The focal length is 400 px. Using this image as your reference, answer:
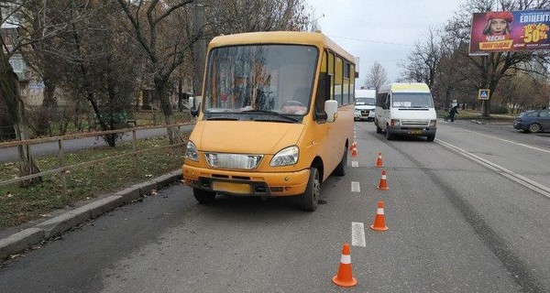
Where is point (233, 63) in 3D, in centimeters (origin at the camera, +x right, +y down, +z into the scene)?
(-68, -135, 657)

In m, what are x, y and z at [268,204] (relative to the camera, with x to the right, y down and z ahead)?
(-0.11, 0.94, 6.54)

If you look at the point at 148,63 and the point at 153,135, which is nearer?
the point at 148,63

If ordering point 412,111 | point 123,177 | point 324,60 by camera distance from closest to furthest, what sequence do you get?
point 324,60 → point 123,177 → point 412,111

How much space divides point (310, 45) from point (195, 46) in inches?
250

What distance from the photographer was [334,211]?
20.6 ft

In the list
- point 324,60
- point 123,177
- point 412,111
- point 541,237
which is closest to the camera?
point 541,237

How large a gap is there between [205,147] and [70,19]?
4.33 meters

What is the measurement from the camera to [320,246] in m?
4.80

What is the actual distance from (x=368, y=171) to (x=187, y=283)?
6917 mm

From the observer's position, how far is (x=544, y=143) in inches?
758

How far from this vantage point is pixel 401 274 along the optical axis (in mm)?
4090

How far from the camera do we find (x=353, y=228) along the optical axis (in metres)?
5.48

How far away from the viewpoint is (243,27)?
15.7 m

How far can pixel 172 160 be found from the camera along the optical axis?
10.0 meters

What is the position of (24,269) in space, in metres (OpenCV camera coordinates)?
(-2.56, 1.26, 4.11)

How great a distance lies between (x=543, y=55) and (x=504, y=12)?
804cm

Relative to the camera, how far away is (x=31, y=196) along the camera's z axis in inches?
250

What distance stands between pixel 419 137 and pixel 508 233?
14409 mm

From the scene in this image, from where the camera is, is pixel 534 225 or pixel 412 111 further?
pixel 412 111

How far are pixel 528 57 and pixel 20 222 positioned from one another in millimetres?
43122

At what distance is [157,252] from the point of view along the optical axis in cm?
459

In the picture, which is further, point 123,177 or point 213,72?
point 123,177
